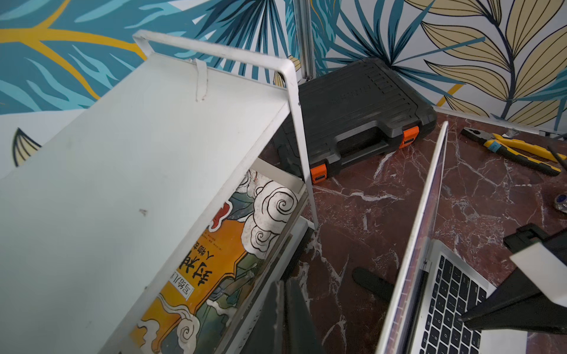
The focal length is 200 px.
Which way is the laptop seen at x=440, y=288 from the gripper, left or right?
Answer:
Right
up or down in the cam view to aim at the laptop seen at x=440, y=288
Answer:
Down
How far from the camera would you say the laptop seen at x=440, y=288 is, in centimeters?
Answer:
26.8 centimeters
